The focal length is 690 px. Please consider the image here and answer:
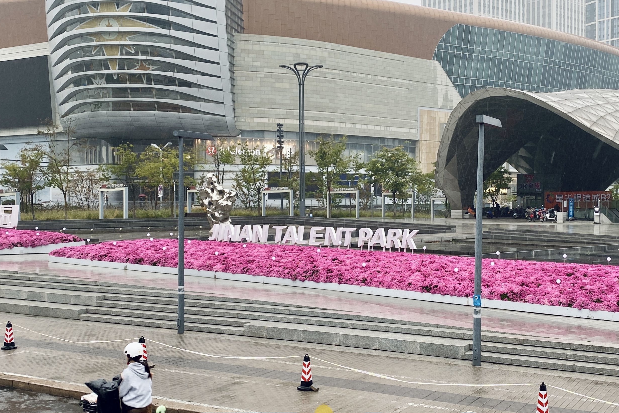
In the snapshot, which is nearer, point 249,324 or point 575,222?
point 249,324

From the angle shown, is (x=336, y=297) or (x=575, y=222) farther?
(x=575, y=222)

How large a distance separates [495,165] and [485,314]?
52.9 m

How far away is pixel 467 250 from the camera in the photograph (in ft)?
101

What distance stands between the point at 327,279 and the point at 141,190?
58167 millimetres

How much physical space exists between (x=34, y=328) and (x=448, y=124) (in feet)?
144

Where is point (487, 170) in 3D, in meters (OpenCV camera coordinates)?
(18.02, -3.62, 69.14)

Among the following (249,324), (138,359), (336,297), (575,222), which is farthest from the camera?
(575,222)

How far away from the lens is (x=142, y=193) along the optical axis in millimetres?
77131

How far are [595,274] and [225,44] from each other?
6423cm

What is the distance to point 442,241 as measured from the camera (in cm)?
3456

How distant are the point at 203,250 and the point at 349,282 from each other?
7.67 metres

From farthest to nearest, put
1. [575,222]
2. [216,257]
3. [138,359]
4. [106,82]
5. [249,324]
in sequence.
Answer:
[106,82], [575,222], [216,257], [249,324], [138,359]

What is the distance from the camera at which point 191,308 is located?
19541mm

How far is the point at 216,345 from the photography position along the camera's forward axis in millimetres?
16302

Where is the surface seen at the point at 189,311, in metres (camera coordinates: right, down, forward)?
(-3.25, 2.87, 19.39)

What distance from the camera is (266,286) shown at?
23.1 metres

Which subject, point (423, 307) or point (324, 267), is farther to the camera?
point (324, 267)

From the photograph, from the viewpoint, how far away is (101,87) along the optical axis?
76.2 meters

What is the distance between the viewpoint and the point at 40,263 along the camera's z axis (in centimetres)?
2957

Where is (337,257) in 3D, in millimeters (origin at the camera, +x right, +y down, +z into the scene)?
(964, 1738, 23881)

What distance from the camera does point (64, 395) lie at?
12.7 metres

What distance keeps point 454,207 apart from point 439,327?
49.8m
